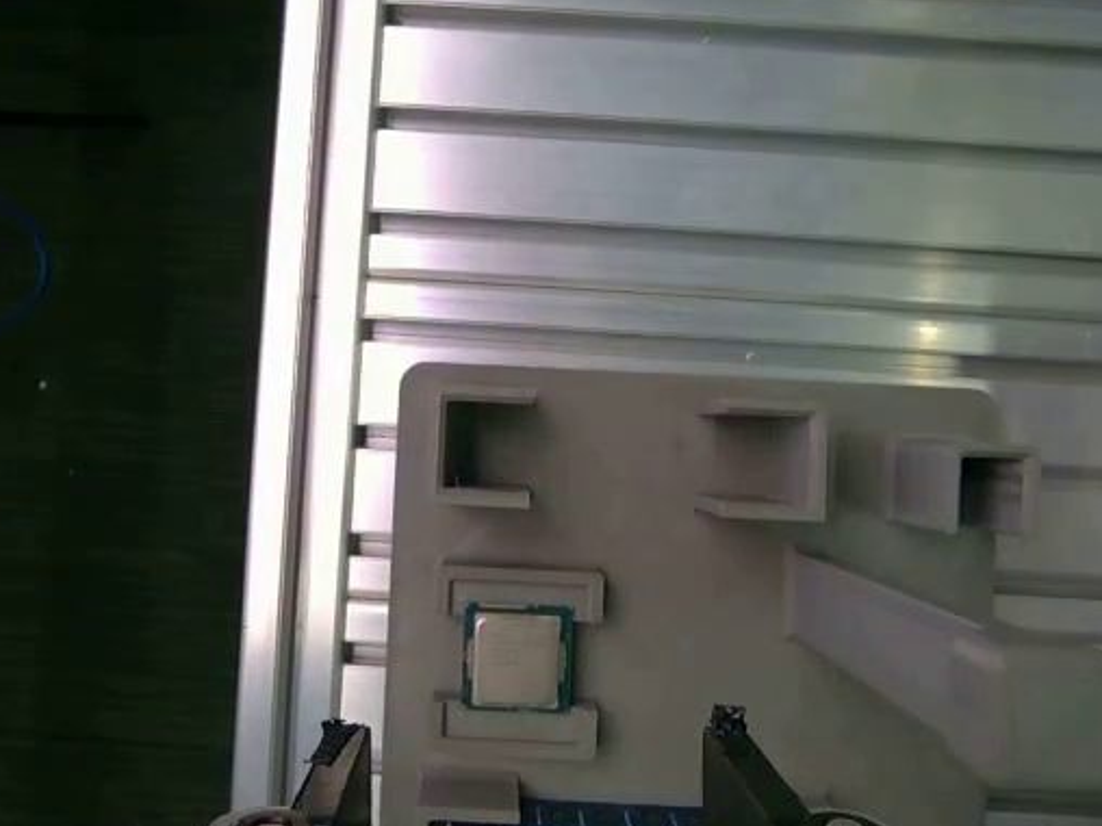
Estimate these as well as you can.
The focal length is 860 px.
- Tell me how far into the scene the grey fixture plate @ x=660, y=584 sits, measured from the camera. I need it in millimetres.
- about 311 millimetres
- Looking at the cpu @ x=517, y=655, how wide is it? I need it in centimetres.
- about 3.8 centimetres
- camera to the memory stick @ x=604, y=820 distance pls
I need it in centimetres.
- about 29.7 centimetres
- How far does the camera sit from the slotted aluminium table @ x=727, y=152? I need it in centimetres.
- about 32.2 centimetres
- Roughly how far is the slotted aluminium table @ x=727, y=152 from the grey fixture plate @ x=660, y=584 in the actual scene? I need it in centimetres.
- about 16.3 centimetres
